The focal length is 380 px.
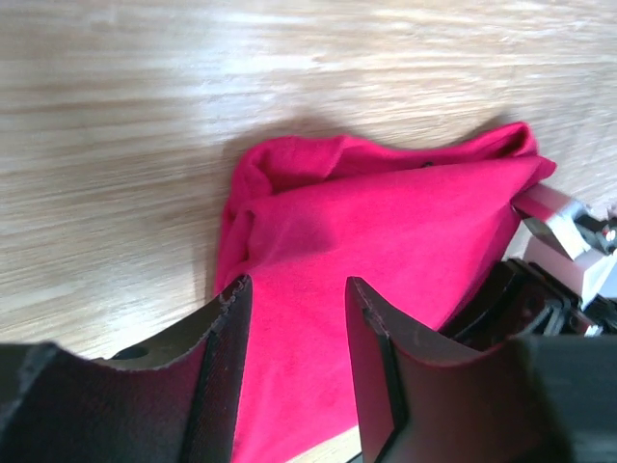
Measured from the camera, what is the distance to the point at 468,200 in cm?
19.7

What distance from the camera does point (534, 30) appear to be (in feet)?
0.635

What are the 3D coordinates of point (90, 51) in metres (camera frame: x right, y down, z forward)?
(-0.055, -0.046, 0.094)

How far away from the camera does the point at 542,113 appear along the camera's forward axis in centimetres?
24.6

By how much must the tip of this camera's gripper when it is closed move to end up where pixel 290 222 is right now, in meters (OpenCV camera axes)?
(-0.004, -0.023, -0.004)

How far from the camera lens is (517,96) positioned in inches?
8.56

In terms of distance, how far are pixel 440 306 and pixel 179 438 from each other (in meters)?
0.215

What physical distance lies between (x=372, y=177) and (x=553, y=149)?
0.677ft

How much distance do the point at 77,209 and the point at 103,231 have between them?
0.011 metres

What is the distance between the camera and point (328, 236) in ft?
0.519

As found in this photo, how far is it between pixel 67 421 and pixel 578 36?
0.958ft

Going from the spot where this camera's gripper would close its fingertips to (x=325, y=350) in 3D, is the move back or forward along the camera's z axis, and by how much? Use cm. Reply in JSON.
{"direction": "forward", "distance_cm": 5.4}

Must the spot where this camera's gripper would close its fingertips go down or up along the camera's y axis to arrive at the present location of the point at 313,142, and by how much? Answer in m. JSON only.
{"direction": "up", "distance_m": 0.053}

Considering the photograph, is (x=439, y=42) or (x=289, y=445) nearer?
(x=439, y=42)

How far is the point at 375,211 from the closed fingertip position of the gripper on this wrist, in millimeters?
46

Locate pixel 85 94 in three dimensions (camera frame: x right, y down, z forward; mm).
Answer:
(-59, -37, 98)

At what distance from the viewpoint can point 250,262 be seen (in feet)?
0.484

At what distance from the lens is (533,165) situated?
0.220 meters

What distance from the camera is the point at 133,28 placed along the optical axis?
3.80 inches

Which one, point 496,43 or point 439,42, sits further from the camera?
point 496,43

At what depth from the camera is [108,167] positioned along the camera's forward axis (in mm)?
111

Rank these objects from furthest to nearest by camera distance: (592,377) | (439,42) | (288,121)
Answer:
(439,42) → (288,121) → (592,377)

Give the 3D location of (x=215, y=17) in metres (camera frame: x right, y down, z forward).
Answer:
(-0.027, -0.061, 0.106)

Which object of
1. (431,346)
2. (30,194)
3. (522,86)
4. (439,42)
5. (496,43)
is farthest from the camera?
(522,86)

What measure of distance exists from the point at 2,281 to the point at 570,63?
30.5cm

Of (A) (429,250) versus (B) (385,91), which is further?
(A) (429,250)

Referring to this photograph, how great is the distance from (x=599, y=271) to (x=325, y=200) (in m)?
0.191
